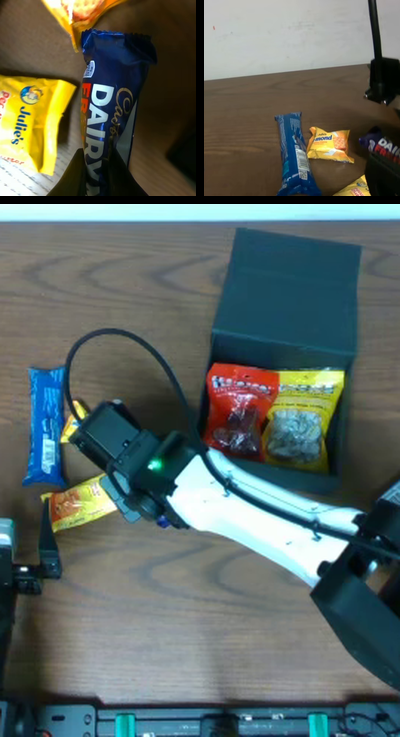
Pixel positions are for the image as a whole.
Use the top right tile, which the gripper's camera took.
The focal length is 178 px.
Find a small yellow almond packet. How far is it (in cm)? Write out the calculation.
Pixel: (330, 144)
Edges: (308, 142), (347, 146)
Apparent span = √((347 - 308)² + (146 - 142)²) = 39 px
True span ≈ 6.3 cm
Distance from the camera = focal length · true span / apparent span = 178 · 6.3 / 39 = 28.8 cm
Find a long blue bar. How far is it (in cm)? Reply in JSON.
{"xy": [294, 155], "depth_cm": 25.2}
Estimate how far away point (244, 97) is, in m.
0.493
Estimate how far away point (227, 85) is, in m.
0.571
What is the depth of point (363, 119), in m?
0.361
